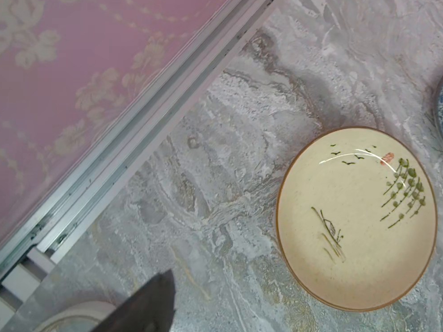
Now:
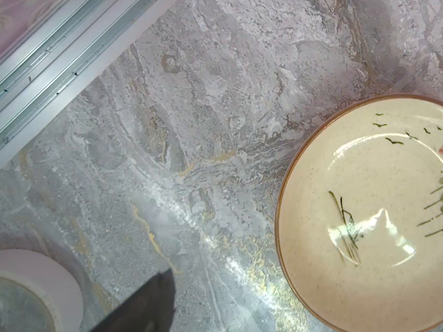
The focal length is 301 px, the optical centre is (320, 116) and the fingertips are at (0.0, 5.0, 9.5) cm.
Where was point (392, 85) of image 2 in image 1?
[339, 127]
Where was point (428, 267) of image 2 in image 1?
[396, 251]
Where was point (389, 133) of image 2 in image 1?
[343, 157]
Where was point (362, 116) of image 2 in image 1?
[321, 147]
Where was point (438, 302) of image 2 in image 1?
[408, 274]
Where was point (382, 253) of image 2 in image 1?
[360, 248]
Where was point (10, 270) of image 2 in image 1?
[76, 309]
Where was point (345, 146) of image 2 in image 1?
[315, 171]
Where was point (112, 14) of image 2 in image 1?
[152, 122]
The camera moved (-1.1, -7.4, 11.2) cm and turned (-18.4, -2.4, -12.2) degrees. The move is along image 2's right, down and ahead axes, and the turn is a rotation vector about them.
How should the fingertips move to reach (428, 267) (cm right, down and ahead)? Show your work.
Match in image 1: (396, 251)
Lens distortion: small
Without the rotation = (396, 251) rotated by (18.4, 2.4, 12.2) degrees = (384, 160)
Shift in y = 160 − 267 = -107 px
Pixels from centre = 160 − 116 = 44 px
Depth = (focal length × move down − pixels from centre × move ahead) ÷ shift = (301 × (-7.4) − 44 × 11.2) ÷ (-107) = (-2227.4 − 492.8) ÷ (-107) = -2720.2 ÷ (-107) = 25.4 cm
Right of the camera ≈ 9.2 cm
Down from the camera ≈ 11.9 cm
From the fingertips = (right, down, depth) − fingertips = (9.2, 11.9, 25.4) − (0.0, 5.0, 9.5) = (9.2, 6.9, 15.9) cm
Between the fingers? no
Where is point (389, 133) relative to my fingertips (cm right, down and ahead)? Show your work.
Match in image 1: (343, 157)
Lens distortion: small
Without the rotation = (343, 157) rotated by (18.4, 2.4, 12.2) degrees = (357, 66)
Shift in y = 66 − 133 = -67 px
Pixels from centre = 66 − 116 = -50 px
Depth = (focal length × move down − pixels from centre × move ahead) ÷ shift = (301 × (-7.4) − (-50) × 11.2) ÷ (-67) = (-2227.4 − (-560)) ÷ (-67) = -1667.4 ÷ (-67) = 24.9 cm
Right of the camera = (x − centre x) × depth ÷ focal length = (389 − 320) × 24.9 ÷ 301 = 5.7 cm
Down from the camera = (y − centre y) × depth ÷ focal length = (133 − 116) × 24.9 ÷ 301 = 1.4 cm
From the fingertips = (right, down, depth) − fingertips = (5.7, 1.4, 24.9) − (0.0, 5.0, 9.5) = (5.7, -3.6, 15.4) cm
Between the fingers? no
